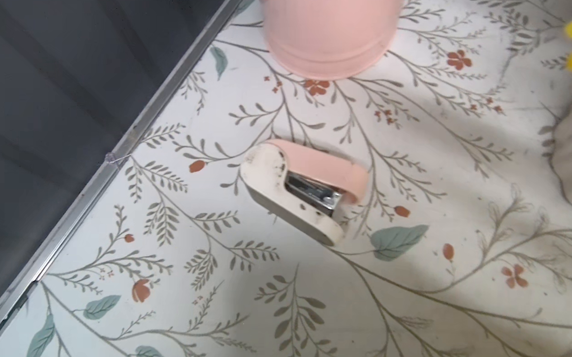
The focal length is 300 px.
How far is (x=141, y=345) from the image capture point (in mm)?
161

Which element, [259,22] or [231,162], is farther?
[259,22]

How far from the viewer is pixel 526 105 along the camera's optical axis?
0.196m

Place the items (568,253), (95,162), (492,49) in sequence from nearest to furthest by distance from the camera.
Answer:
(568,253), (492,49), (95,162)

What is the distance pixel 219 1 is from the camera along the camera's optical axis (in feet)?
0.983

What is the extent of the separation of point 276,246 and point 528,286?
0.131m

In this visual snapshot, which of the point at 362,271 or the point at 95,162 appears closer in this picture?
the point at 362,271

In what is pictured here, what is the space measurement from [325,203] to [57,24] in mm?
190

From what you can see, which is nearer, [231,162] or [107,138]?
[231,162]

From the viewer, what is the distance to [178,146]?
204 millimetres

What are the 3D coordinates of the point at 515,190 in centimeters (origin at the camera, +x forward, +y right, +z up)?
(17.8, 12.6, -0.8)

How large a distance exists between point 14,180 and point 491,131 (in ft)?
1.008

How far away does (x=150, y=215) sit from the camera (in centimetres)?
18.8

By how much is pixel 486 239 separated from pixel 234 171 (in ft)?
0.484

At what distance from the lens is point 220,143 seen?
0.203 m

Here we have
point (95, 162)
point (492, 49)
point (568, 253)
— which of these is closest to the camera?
point (568, 253)

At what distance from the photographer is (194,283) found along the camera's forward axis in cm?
17.1

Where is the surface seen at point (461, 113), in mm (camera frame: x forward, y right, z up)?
(198, 105, 36)

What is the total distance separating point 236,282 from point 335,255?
0.192 feet

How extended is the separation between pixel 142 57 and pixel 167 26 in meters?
0.033

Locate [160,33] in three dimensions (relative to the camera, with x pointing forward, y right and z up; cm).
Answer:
(25.6, -10.3, 11.0)

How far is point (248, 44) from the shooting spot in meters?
0.229

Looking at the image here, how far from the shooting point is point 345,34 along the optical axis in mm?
180
